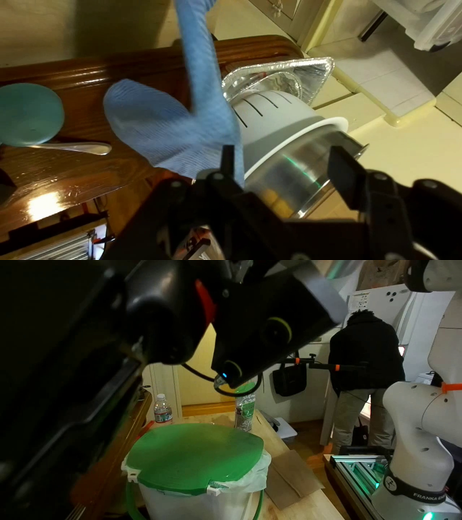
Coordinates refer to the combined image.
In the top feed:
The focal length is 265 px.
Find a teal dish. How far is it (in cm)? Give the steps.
Location: (31, 114)
Opposite edges: (32, 83), (32, 145)
Apparent span = 145 − 83 = 62 px
Actual span ≈ 6.6 cm
Distance from the camera = focal length × actual span ÷ apparent span = 265 × 6.6 ÷ 62 = 28.2 cm
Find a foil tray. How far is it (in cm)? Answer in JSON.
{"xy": [314, 74], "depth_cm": 47.3}
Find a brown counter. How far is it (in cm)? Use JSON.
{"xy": [82, 126], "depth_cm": 34.7}
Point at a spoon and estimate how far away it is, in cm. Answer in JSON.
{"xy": [90, 148], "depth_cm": 37.6}
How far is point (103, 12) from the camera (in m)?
0.413
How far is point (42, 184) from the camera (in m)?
0.378
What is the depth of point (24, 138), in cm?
28.2
